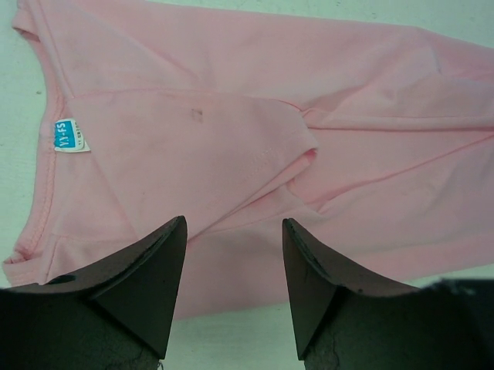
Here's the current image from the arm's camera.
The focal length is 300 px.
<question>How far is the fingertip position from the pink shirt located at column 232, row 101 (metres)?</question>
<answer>0.140</answer>
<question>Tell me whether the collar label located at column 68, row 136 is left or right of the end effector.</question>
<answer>left</answer>
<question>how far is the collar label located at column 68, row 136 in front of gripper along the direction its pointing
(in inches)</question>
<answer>3.6</answer>
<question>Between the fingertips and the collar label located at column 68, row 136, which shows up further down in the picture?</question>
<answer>the fingertips</answer>
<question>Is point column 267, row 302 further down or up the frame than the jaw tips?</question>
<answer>down</answer>
